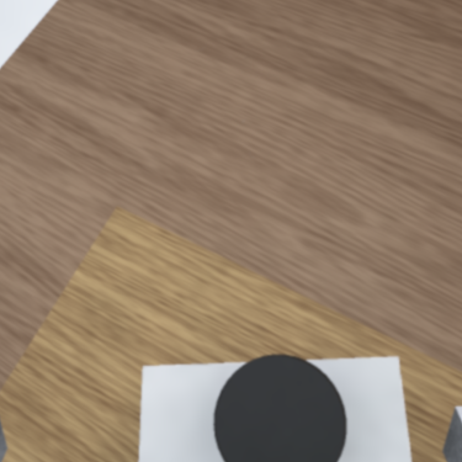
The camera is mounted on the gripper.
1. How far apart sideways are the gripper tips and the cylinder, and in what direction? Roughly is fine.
right: 2 cm
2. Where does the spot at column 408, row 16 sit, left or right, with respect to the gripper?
right
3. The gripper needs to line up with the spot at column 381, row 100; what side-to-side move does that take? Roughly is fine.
right: 11 cm
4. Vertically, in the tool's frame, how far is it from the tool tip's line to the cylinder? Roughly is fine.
down: 8 cm
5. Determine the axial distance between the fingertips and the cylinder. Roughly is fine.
7 cm
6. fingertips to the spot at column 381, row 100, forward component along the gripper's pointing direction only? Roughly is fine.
30 cm
